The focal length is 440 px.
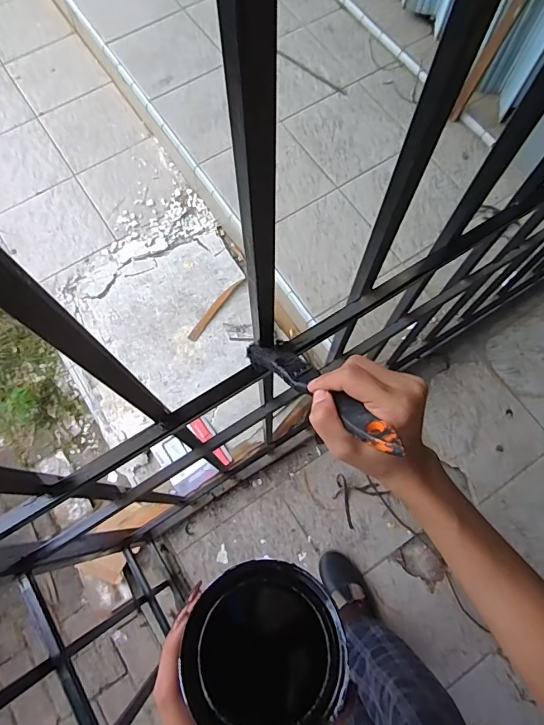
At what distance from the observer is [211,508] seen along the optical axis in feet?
3.67

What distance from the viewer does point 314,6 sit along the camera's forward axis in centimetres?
145.0

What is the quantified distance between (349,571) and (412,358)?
531mm

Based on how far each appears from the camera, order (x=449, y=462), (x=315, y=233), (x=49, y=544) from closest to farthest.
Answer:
(x=49, y=544), (x=449, y=462), (x=315, y=233)

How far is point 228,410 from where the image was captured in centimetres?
118.3

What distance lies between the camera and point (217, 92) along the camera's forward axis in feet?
4.39

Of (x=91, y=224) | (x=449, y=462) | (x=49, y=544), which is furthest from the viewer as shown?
(x=91, y=224)

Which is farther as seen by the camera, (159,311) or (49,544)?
(159,311)

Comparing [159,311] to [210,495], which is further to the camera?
[159,311]

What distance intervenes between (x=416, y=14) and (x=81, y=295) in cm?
132.3

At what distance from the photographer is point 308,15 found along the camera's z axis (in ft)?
4.77

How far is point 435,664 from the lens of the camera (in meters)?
1.03

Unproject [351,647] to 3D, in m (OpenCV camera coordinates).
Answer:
(0.166, 0.594, 0.925)

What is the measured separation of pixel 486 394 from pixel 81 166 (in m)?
1.39

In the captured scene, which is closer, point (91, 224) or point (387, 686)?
point (387, 686)

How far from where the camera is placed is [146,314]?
125.3 cm

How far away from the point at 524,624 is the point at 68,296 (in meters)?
1.28

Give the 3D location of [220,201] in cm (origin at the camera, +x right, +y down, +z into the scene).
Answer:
(-14.5, -45.8, 126.0)

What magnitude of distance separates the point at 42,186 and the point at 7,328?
46.7 centimetres

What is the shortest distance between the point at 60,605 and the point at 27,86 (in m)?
1.66

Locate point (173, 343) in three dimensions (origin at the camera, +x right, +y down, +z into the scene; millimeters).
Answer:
(-272, -53, 1230)

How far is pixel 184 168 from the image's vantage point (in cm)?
140.0

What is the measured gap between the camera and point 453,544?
1.101ft
